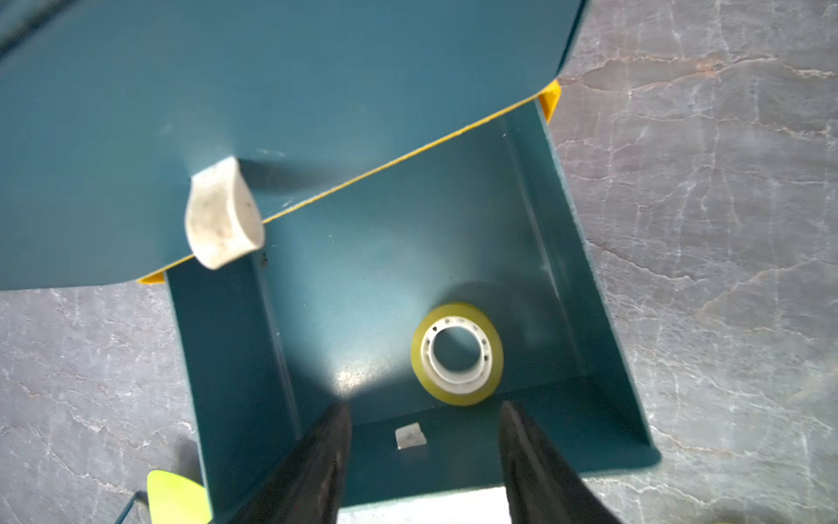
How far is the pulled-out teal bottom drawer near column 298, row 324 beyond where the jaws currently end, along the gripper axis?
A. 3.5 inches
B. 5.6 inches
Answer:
A. 3.5 inches
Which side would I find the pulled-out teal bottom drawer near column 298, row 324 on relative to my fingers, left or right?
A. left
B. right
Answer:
A. left
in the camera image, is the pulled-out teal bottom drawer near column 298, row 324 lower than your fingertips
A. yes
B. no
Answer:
B. no
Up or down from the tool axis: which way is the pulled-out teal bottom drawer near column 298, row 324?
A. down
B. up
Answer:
A. down
